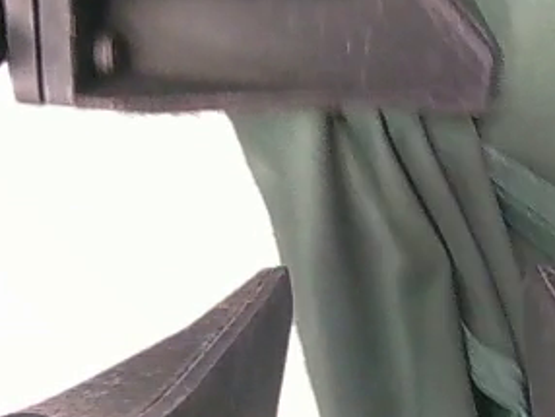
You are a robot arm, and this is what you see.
How do point (99, 392) and point (90, 12) compare, which is closer to the camera?
Answer:
point (99, 392)
Depth of point (311, 377) from the viewer? Roughly is fine. Spell it out.
Answer:
nineteen centimetres
What distance is point (358, 183) from the camera at? Roughly is fine. Spell it out.
Answer:
eighteen centimetres
Find which of point (138, 30) and point (99, 266) lies farther from the camera.
Answer:
point (99, 266)
what is distance of point (515, 381) to the camera
Roughly is fine. Spell it out.
Answer:
sixteen centimetres
